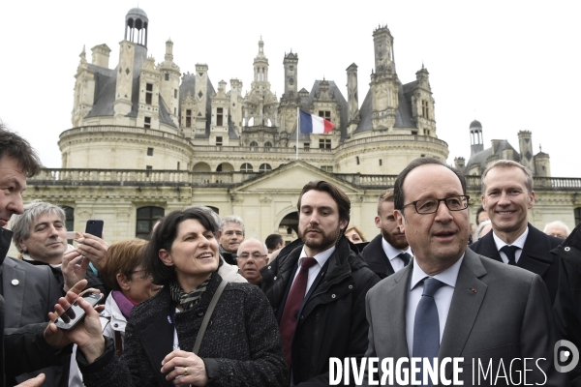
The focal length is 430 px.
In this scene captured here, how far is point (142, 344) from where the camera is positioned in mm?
2664

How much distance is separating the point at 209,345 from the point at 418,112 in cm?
3971

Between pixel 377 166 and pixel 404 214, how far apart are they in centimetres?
3415

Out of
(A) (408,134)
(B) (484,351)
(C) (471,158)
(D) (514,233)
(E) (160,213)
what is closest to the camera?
(B) (484,351)

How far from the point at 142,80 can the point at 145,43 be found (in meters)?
8.31

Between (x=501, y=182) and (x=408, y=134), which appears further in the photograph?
(x=408, y=134)

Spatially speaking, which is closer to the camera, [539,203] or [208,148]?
[539,203]

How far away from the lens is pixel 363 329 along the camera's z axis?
3027mm

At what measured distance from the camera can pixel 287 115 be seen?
168 feet

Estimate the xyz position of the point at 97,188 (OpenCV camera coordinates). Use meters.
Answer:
(-10.12, -0.28, 22.69)

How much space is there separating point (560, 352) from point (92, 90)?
133 feet

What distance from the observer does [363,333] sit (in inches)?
118

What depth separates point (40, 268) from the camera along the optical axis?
3.43 meters

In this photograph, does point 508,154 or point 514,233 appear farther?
point 508,154

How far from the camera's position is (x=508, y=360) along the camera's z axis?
6.29ft

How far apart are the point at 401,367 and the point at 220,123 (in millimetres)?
46424

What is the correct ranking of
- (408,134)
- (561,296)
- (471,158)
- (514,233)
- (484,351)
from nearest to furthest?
(484,351)
(561,296)
(514,233)
(408,134)
(471,158)

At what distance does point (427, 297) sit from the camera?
220 cm

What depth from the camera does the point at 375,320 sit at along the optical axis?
7.77ft

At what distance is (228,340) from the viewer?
2607mm

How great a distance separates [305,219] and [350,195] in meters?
21.1

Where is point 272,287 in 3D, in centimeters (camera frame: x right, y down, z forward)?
(-15, 78, 358)

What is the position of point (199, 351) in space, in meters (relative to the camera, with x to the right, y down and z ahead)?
(-0.54, 0.95, 2.59)
